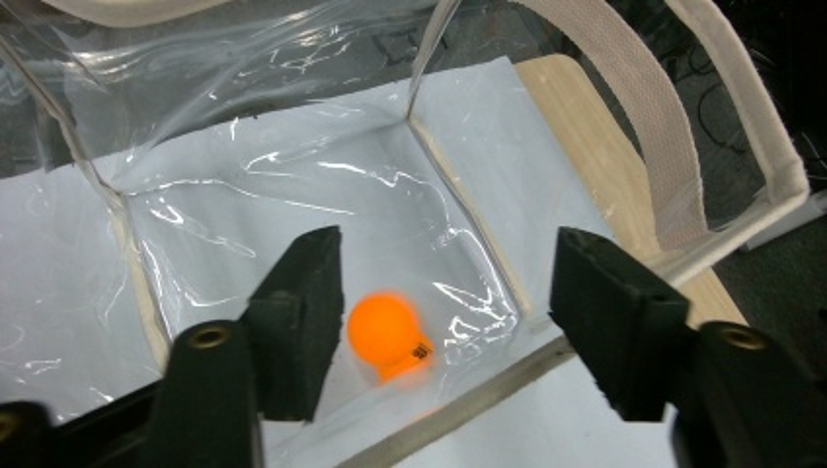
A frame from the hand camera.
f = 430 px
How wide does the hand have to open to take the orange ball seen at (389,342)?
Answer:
It's about 4.9cm across.
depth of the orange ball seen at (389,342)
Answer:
Estimated at 28.9cm.
